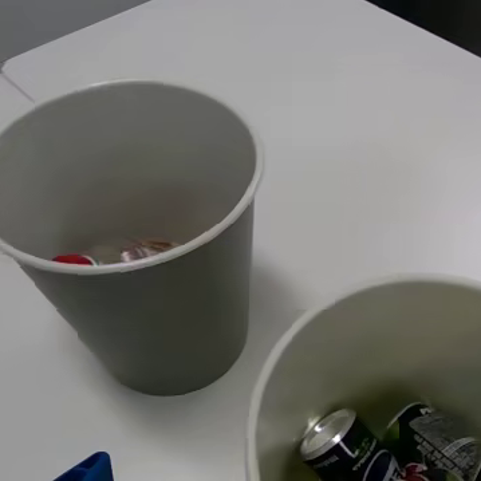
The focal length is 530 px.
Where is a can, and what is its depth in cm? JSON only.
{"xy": [340, 450], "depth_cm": 37.4}
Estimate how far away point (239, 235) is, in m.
0.38
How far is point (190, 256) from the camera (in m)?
0.34
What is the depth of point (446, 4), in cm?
274.8
